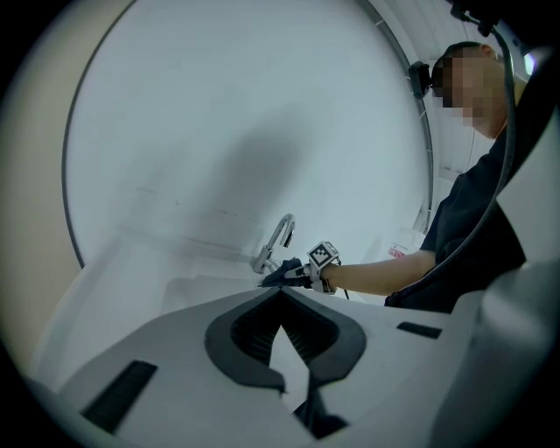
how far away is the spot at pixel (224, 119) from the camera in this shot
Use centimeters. 32 centimeters
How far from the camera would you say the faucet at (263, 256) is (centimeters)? 48 centimeters
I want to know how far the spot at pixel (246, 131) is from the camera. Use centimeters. 36 centimeters
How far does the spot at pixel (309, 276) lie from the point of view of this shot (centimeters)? 41 centimeters
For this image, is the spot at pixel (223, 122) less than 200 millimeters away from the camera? no
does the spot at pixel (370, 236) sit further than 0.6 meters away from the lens yes
